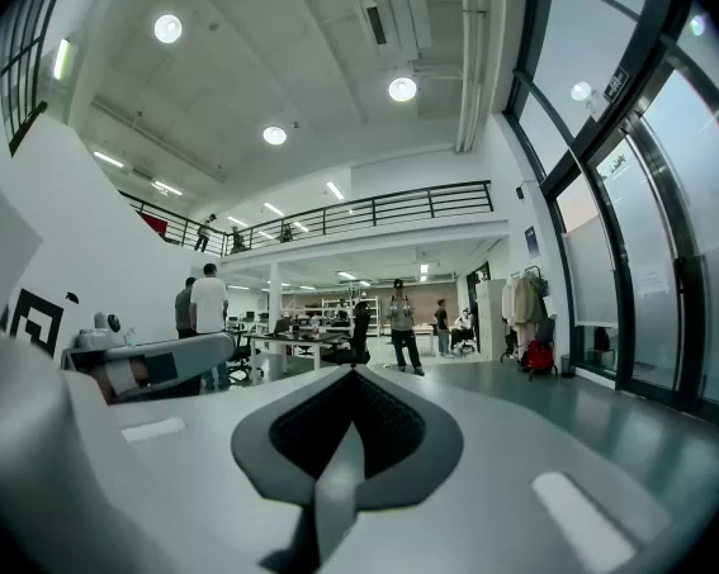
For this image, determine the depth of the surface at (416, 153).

Its depth is about 3.8 m.

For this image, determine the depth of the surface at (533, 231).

Its depth is about 2.1 m.

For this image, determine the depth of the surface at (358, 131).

Its depth is about 4.0 m.

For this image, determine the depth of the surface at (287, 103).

Its depth is about 3.1 m.

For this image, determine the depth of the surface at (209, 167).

Its depth is about 4.6 m.

